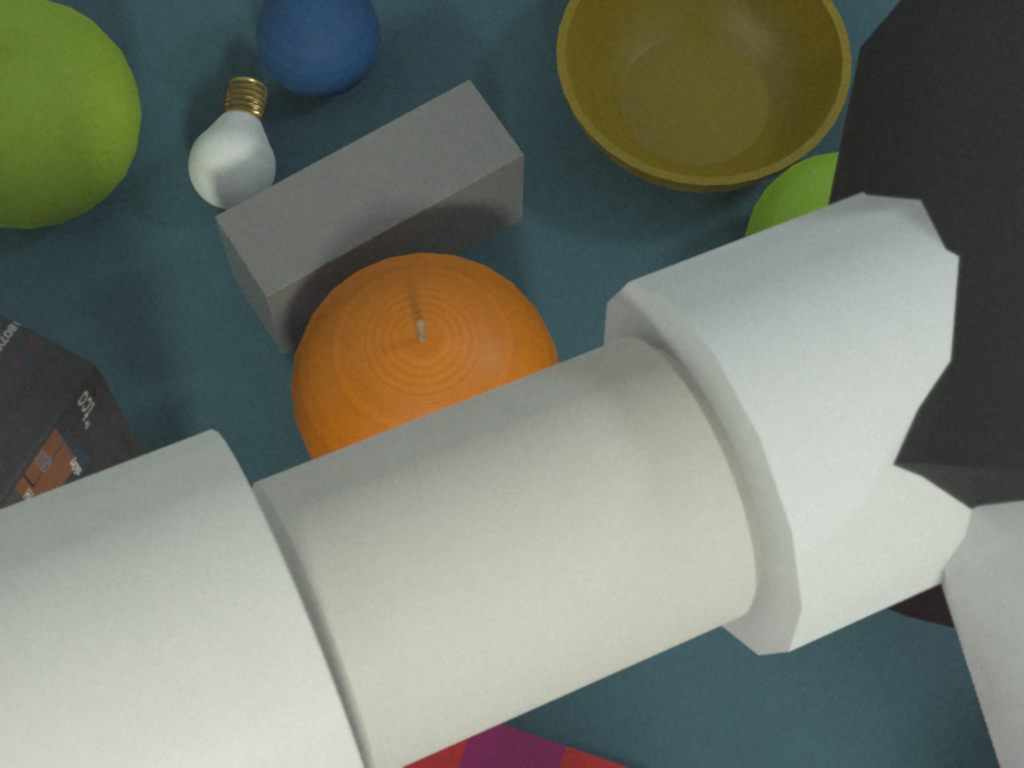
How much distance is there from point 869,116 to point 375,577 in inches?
4.72

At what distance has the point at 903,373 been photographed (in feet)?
0.83

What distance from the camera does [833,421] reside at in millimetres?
249

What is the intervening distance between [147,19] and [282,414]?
6.37 inches

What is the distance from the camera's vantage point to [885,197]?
27.8cm

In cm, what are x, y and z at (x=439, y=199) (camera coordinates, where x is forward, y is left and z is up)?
(54.7, 2.3, 5.8)

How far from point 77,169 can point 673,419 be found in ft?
1.13

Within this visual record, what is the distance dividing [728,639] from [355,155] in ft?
0.63

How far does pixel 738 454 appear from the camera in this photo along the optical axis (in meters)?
0.26

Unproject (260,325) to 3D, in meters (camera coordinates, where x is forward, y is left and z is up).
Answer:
(0.580, 0.084, 0.020)

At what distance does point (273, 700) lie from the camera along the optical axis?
0.740 feet

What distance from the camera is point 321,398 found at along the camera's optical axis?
0.50 metres

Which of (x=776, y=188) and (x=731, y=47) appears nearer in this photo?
(x=776, y=188)

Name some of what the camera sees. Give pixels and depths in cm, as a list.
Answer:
- bowl (704,85): 61.2 cm
- ball (318,44): 57.8 cm

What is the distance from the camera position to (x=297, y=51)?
0.58 metres

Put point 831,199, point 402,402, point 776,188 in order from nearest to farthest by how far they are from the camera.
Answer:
1. point 831,199
2. point 402,402
3. point 776,188

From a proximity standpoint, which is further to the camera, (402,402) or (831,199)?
(402,402)

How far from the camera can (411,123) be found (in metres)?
0.56
